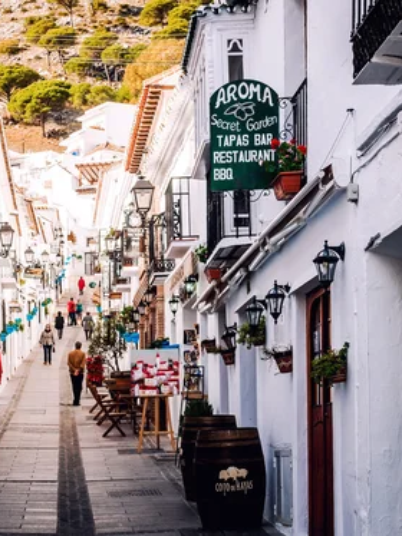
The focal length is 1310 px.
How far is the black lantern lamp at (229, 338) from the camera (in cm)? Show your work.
Edge pixels: (234, 323), (233, 349)
Real size ≈ 34.4 cm
Size in the image = √((234 − 233)² + (349 − 323)²) = 26 px
Distance = focal length × real size ÷ size in the image = 1310 × 34.4 ÷ 26 = 1733.2 cm
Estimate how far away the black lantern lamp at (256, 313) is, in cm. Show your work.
Edge pixels: (255, 297), (248, 324)
Real size ≈ 30.9 cm
Size in the image = √((255 − 248)² + (324 − 297)²) = 28 px
Distance = focal length × real size ÷ size in the image = 1310 × 30.9 ÷ 28 = 1445.7 cm
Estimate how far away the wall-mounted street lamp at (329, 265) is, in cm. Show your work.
Edge pixels: (343, 242), (321, 284)
Real size ≈ 36.5 cm
Size in the image = √((343 − 321)² + (284 − 242)²) = 47 px
Distance = focal length × real size ÷ size in the image = 1310 × 36.5 ÷ 47 = 1017.3 cm
